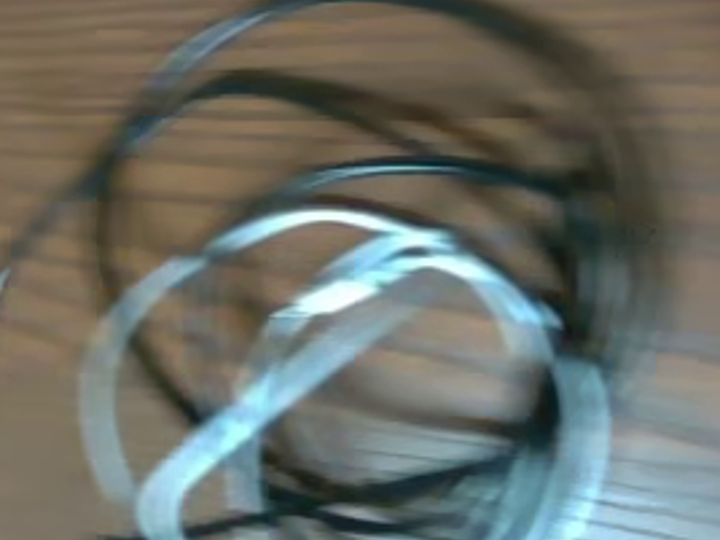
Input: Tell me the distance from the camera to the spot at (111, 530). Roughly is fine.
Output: 29 cm.
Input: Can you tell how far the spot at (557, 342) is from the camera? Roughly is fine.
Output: 23 cm.
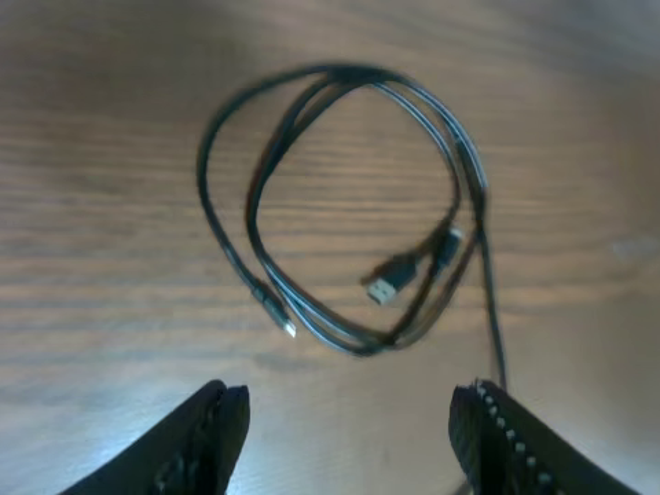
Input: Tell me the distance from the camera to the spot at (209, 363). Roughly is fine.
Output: 23 cm.
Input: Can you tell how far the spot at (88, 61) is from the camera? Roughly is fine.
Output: 21 cm.
